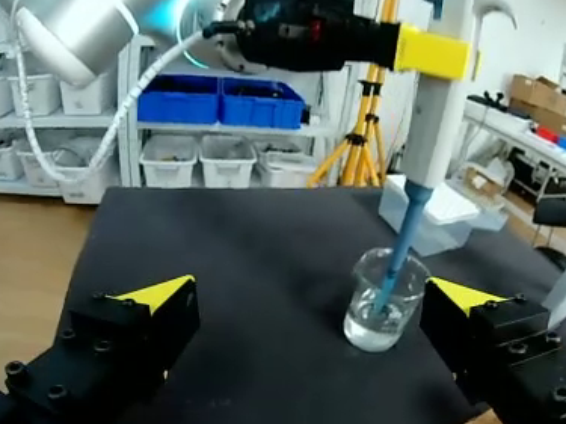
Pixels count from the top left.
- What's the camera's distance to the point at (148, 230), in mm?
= 391
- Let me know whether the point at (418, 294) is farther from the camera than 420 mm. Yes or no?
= no
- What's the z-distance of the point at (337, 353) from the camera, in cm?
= 27.4
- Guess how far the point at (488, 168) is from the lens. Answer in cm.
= 247.5
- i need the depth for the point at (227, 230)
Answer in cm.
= 42.1
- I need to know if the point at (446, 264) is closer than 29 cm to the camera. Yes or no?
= no
